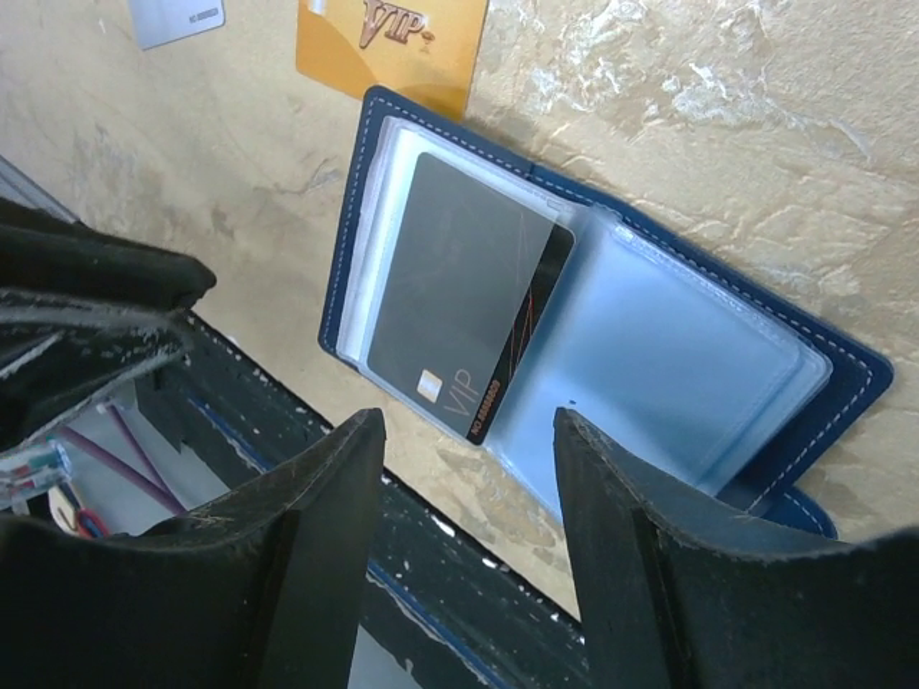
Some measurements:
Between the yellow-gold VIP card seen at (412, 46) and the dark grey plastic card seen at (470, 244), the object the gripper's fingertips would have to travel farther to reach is the yellow-gold VIP card.
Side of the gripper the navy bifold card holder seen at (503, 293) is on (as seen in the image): right
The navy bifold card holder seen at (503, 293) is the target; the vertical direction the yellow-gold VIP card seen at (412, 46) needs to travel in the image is down.
